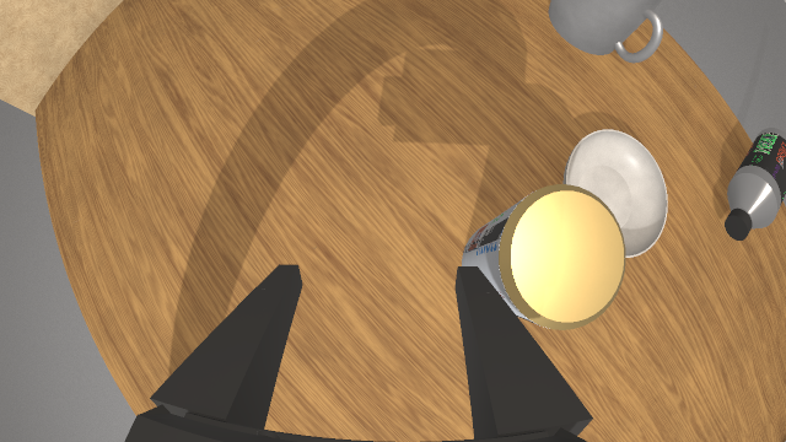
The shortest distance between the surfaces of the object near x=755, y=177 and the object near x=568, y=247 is 213 millimeters.
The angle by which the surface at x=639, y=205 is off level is 30 degrees.
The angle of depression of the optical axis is 81 degrees.
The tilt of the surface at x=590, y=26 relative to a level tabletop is 85 degrees.
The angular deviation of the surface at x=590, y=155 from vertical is 55 degrees.
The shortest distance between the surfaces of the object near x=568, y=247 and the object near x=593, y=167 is 26 millimeters.
